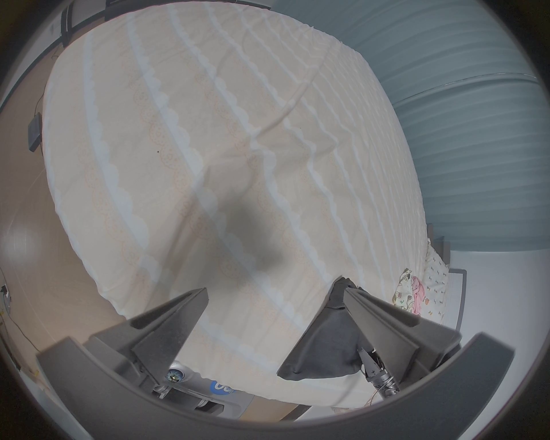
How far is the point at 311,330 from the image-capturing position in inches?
7.40

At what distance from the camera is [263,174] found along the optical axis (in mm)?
170

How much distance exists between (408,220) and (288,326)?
0.706 metres

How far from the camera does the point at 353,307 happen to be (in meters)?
0.078

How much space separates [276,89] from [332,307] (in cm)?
35.7

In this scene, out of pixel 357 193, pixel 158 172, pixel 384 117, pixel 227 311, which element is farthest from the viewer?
pixel 384 117

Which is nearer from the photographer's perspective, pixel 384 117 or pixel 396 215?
pixel 396 215

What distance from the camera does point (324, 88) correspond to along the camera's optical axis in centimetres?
25.6

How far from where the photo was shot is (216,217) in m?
0.141

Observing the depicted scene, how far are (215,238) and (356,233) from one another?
25.3 centimetres

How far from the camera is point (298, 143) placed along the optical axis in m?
0.199

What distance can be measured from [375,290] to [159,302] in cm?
44.2

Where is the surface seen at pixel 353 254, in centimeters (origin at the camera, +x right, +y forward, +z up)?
(15.0, 26.0, -6.6)

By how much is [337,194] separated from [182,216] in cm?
22.7

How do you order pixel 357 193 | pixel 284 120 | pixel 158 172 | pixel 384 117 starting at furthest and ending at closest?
pixel 384 117
pixel 357 193
pixel 284 120
pixel 158 172

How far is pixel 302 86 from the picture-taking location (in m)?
0.215

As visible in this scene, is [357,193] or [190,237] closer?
[190,237]

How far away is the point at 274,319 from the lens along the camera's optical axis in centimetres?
16.8

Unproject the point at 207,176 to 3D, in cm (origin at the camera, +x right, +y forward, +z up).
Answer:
(-6.7, 13.7, 4.3)

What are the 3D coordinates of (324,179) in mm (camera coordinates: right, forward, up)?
(79, 224, 64)

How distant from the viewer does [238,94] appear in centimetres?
15.7

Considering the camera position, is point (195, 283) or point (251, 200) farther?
point (251, 200)

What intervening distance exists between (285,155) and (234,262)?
0.147m
